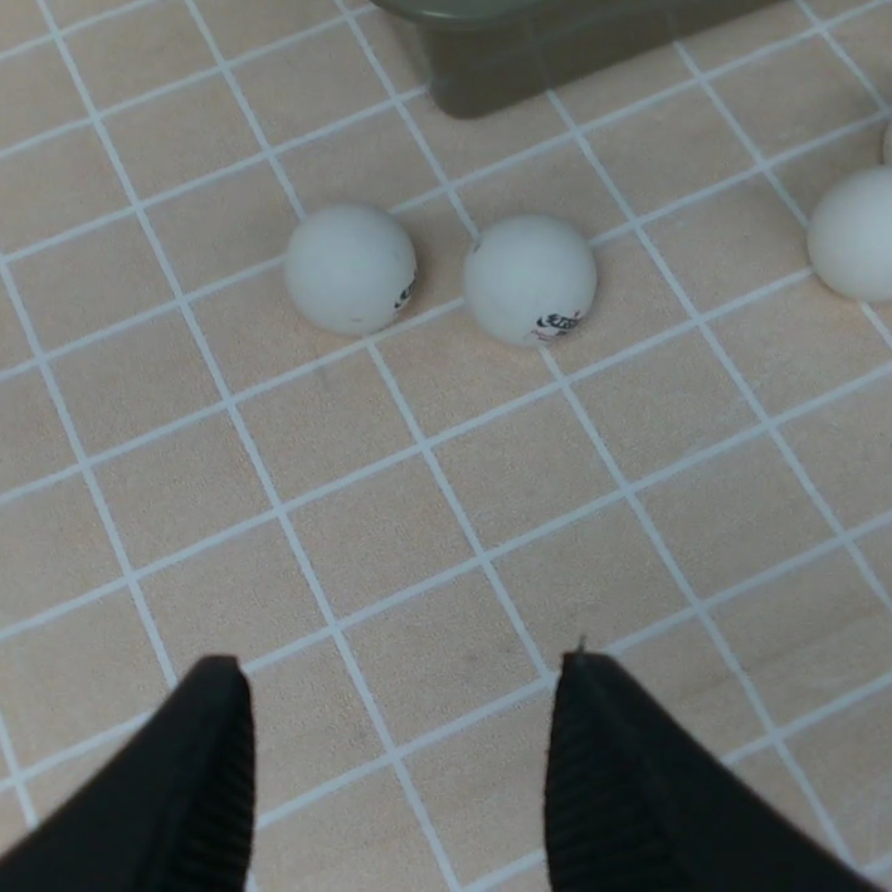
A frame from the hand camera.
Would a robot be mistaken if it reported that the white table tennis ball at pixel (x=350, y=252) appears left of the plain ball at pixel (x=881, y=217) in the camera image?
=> no
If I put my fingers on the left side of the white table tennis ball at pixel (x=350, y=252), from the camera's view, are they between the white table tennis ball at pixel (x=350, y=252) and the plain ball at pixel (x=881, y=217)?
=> no
